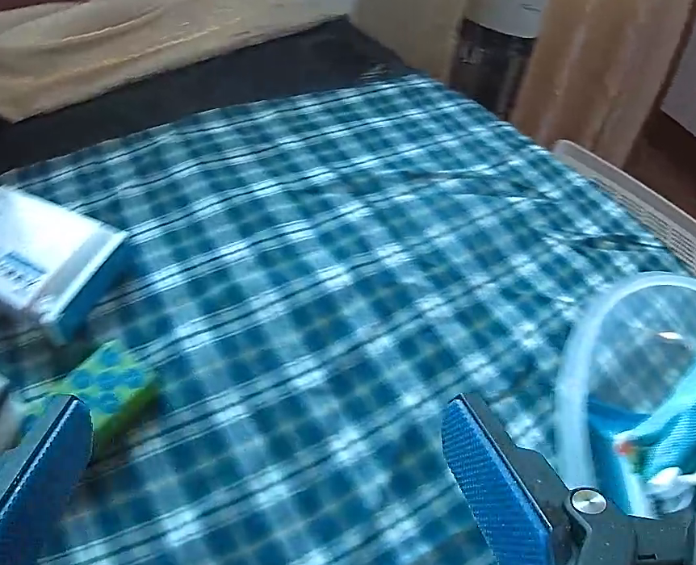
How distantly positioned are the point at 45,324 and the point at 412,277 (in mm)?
183

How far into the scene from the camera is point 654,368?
25.2 centimetres

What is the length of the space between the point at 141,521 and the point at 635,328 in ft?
0.919

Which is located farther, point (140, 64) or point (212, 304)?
point (140, 64)

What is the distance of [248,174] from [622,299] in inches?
9.13

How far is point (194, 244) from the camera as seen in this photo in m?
0.257

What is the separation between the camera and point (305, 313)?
238 mm

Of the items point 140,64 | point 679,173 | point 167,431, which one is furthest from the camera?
point 679,173

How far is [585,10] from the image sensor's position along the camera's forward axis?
705mm

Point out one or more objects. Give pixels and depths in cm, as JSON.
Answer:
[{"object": "green dotted sponge", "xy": [106, 390], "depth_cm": 18.1}, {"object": "white-and-blue box", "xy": [33, 261], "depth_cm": 20.5}, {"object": "plaid bedspread", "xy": [308, 261], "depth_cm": 25.9}]

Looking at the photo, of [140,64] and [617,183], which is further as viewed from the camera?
[617,183]

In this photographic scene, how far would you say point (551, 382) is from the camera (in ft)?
0.771

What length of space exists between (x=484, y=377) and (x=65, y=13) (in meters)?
0.390

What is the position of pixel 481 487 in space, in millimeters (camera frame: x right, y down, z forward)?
(29, 42, 95)

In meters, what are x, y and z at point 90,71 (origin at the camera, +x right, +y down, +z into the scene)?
(-0.200, -0.168, 0.330)

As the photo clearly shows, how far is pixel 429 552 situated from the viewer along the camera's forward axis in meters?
0.175

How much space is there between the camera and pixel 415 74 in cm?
42.6

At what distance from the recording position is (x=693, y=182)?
1.981m
